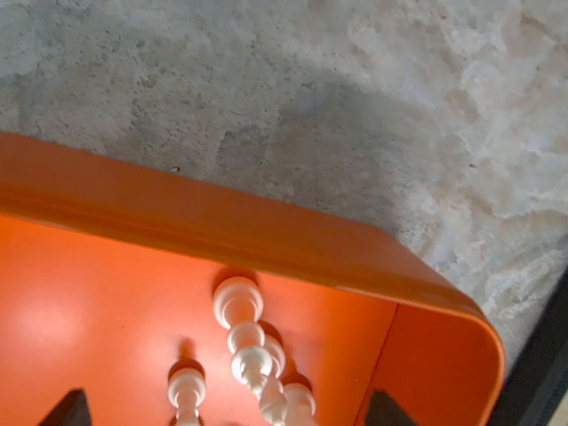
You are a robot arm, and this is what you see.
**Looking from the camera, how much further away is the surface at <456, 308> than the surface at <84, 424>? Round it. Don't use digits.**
three centimetres

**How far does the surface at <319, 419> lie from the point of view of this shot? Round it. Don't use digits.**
nineteen centimetres

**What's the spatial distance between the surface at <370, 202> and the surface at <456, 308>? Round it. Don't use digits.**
six centimetres

